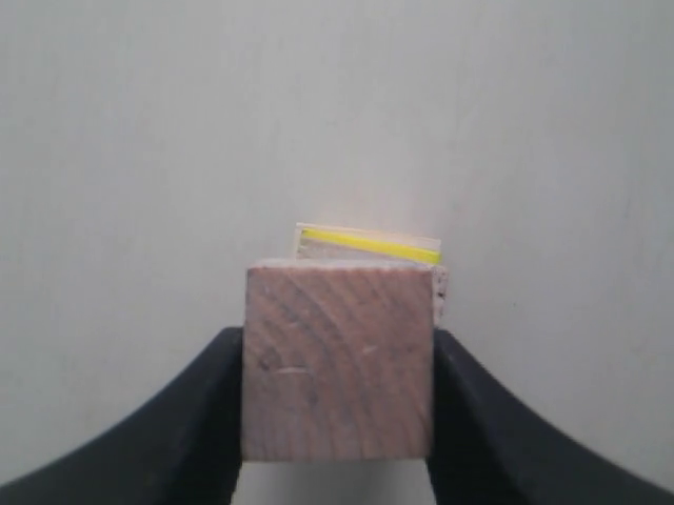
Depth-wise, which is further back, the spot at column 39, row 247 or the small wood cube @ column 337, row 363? The spot at column 39, row 247
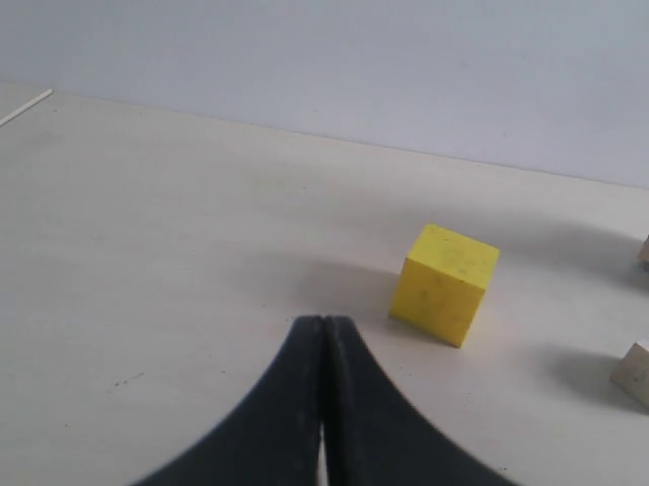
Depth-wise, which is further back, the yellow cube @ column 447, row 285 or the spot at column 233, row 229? The spot at column 233, row 229
